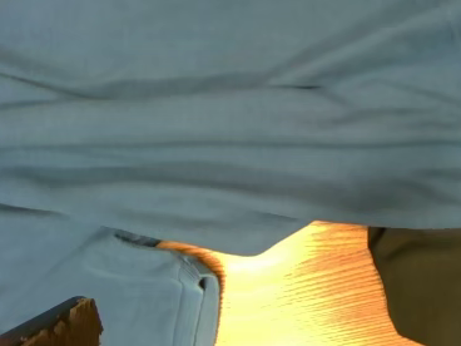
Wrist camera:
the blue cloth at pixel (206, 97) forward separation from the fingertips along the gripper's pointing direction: 28.1 cm
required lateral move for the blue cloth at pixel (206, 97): left
